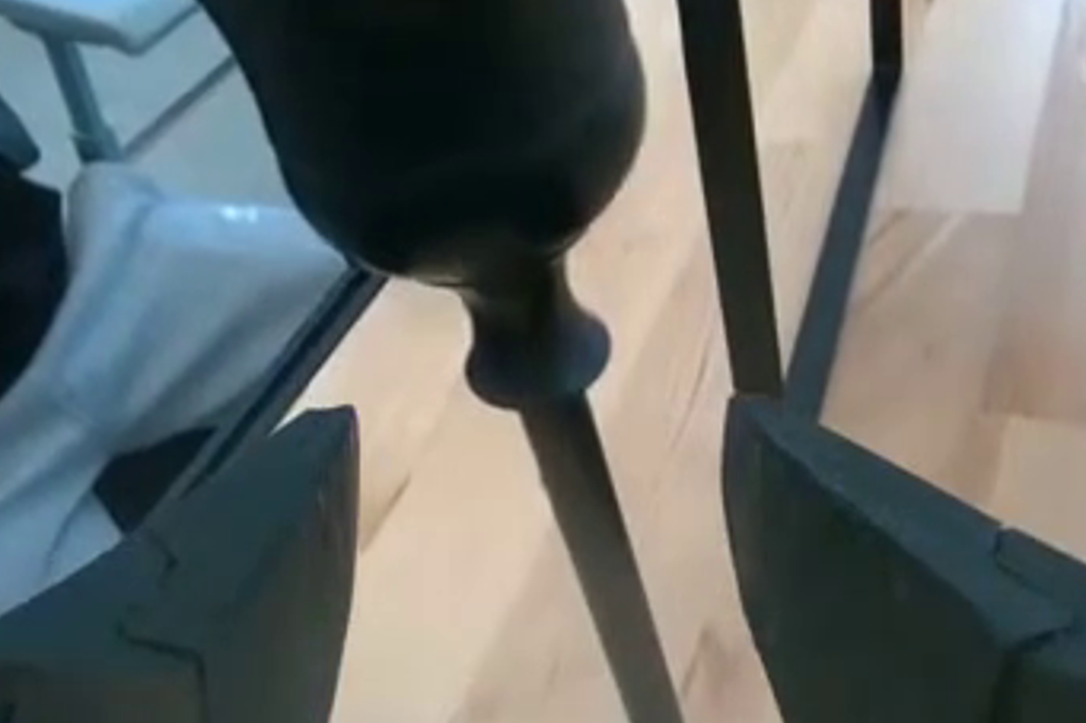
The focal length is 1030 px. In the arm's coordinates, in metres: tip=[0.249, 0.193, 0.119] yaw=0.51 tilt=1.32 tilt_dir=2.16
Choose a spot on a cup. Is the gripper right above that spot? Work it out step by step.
Cup: at (402, 4)
Going straight down, the gripper lands at: (551, 437)
Offset right in the image ≈ 0.000 m
Offset up in the image ≈ -0.004 m
Image right, in the arm's axes = (cos(yaw), sin(yaw)) = (cos(0.51), sin(0.51)) = (0.873, 0.488)
Image up, in the arm's axes = (-sin(yaw), cos(yaw)) = (-0.488, 0.873)
Move = offset right × image right + offset up × image up = 0.000 × (0.873, 0.488) + (-0.004) × (-0.488, 0.873) = (0.002, -0.003) m
New position = tip + move = (0.249, 0.193) + (0.002, -0.003) = (0.251, 0.190) m
Distance to move = √(0.002² + (-0.003)²) = 0.004 m
Lined up (within 0.02 m)? 0.004 < 0.02, so yes
